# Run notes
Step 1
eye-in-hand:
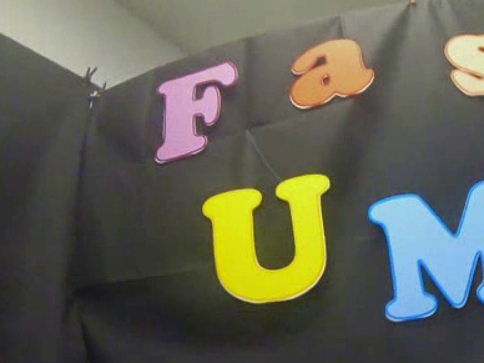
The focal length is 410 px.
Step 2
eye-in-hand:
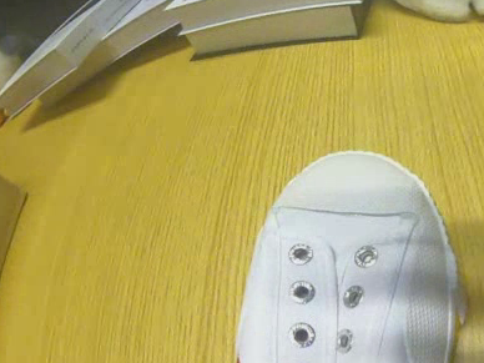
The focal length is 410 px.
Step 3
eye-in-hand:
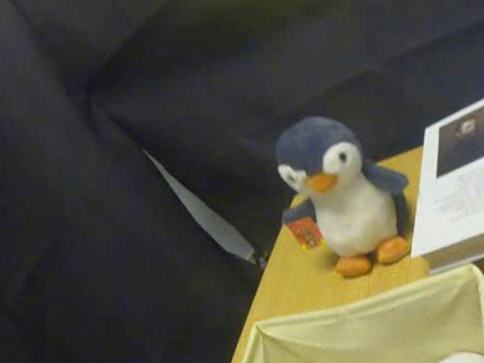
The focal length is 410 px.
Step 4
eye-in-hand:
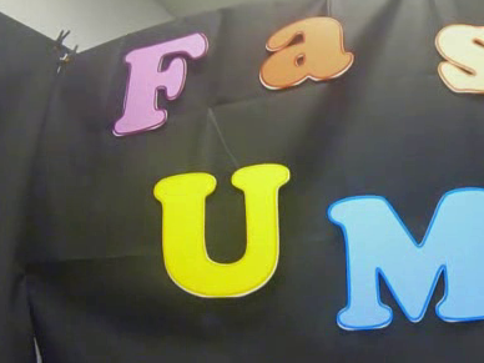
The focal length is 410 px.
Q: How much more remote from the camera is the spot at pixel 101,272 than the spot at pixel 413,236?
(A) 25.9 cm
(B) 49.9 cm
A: (A)
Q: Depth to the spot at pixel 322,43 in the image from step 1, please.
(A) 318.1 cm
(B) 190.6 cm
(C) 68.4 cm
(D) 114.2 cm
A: (D)
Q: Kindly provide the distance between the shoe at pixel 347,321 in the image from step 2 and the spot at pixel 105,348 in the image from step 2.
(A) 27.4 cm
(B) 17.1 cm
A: (B)
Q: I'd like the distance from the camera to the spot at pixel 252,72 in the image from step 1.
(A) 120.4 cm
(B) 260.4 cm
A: (A)
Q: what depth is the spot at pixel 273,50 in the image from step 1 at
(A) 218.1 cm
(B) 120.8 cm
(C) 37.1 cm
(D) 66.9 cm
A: (B)
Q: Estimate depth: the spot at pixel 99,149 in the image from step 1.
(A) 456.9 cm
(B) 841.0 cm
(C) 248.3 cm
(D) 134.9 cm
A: (D)
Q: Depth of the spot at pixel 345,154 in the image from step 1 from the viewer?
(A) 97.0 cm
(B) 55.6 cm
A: (A)
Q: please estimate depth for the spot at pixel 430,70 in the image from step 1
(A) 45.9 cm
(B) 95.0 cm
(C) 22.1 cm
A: (B)
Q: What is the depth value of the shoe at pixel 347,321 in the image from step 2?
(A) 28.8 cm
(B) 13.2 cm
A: (B)
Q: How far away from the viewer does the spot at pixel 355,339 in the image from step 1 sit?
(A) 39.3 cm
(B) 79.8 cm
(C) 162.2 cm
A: (B)
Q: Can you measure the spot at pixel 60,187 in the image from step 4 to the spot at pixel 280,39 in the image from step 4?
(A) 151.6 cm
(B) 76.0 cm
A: (B)
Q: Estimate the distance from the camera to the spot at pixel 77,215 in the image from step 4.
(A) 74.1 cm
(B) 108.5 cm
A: (B)
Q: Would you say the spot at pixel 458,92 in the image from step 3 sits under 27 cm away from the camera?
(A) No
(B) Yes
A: (A)
